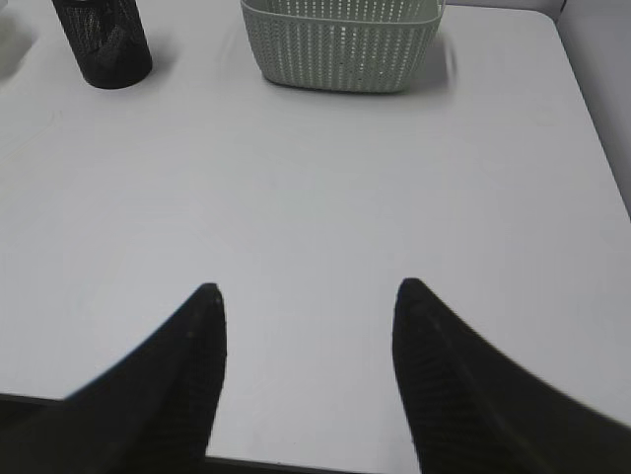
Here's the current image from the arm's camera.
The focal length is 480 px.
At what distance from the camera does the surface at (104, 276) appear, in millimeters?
388 mm
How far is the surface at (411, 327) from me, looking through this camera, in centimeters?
10.4 cm
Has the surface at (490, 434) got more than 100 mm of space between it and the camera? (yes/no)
No
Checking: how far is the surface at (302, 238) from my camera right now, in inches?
16.3 in
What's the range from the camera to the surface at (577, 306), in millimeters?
380 mm
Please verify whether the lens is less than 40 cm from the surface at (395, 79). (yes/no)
No
